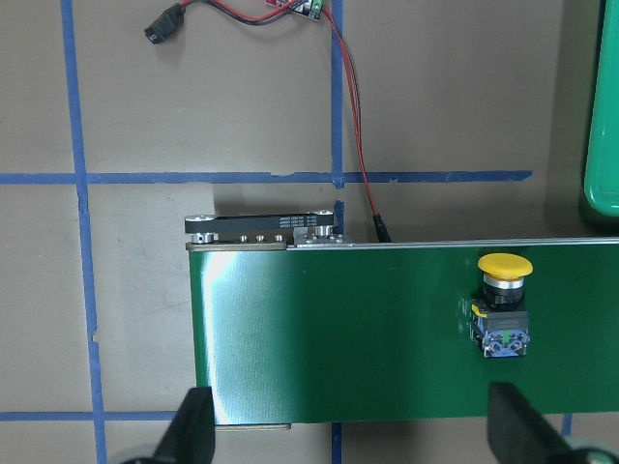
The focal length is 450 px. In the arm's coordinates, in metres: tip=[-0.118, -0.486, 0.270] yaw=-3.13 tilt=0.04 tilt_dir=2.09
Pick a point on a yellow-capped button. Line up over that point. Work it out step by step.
Yellow-capped button: at (504, 266)
Spot straight below the gripper: (322, 268)
Error right in the picture: about 0.140 m
Error up in the picture: about 0.004 m
Picture right, in the arm's axes = (cos(yaw), sin(yaw)) = (cos(-3.13), sin(-3.13)) = (-1.000, -0.012)
Picture up, in the arm's axes = (-sin(yaw), cos(yaw)) = (0.012, -1.000)
Move = error right * picture right + error up * picture up = 0.140 * (-1.000, -0.012) + 0.004 * (0.012, -1.000) = (-0.140, -0.006) m
Goal = tip + move = (-0.118, -0.486) + (-0.140, -0.006) = (-0.258, -0.492) m
Length of the move = sqrt((-0.140)^2 + (-0.006)^2) = 0.140 m
Already lined up (within 0.02 m)? 0.140 >= 0.02, so no
